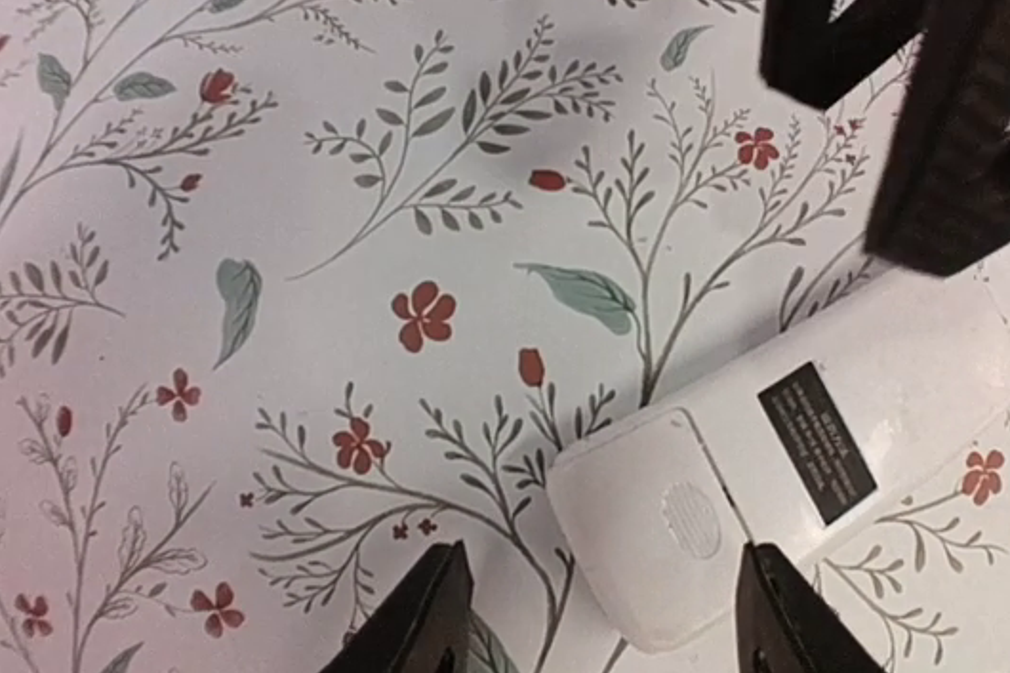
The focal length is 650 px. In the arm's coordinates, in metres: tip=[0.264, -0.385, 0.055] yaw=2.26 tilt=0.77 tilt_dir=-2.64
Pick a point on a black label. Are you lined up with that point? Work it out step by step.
Black label: at (805, 416)
Spot straight below the gripper: (570, 545)
Offset right in the picture ≈ 0.054 m
Offset up in the picture ≈ 0.028 m
Picture right, in the arm's axes = (cos(yaw), sin(yaw)) = (cos(2.26), sin(2.26)) = (-0.636, 0.772)
Picture up, in the arm's axes = (-sin(yaw), cos(yaw)) = (-0.772, -0.636)
Move = offset right * picture right + offset up * picture up = 0.054 * (-0.636, 0.772) + 0.028 * (-0.772, -0.636) = (-0.056, 0.024) m
Goal = tip + move = (0.264, -0.385) + (-0.056, 0.024) = (0.208, -0.361) m
Length of the move = sqrt((-0.056)^2 + 0.024^2) = 0.061 m
Lined up (within 0.02 m)? 0.061 >= 0.02, so no
